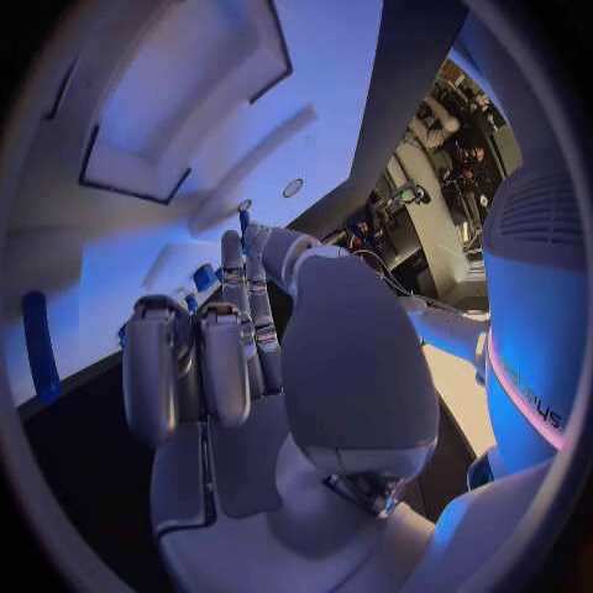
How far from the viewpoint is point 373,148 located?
17.5 centimetres

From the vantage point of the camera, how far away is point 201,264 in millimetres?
163

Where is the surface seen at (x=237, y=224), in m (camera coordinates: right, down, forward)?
(-0.051, -0.052, 0.145)

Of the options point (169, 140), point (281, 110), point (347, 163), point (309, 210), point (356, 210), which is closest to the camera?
point (169, 140)

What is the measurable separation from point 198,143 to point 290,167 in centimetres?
8.7

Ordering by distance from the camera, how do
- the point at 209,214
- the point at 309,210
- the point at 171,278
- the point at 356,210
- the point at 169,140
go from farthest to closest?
the point at 356,210
the point at 309,210
the point at 171,278
the point at 209,214
the point at 169,140

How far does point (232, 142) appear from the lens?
0.072 meters

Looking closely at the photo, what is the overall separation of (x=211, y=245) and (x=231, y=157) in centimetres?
8.2

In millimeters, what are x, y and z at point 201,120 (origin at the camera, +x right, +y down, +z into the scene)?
(-32, -49, 41)

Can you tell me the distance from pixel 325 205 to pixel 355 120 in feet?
0.563

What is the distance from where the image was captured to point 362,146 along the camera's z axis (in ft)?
0.511

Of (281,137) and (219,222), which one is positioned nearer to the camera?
(281,137)

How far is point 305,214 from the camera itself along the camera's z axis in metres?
0.258

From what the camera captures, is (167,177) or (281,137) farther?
(281,137)

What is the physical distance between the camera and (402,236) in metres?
1.178

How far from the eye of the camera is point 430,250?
2098 mm

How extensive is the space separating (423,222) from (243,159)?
2941 millimetres

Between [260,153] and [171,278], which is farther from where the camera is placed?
[171,278]

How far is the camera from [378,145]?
17.2 centimetres

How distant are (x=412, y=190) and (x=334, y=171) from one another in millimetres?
1511

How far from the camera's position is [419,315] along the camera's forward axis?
1.319 ft

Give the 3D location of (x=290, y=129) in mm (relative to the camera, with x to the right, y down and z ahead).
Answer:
(-1, -82, 84)
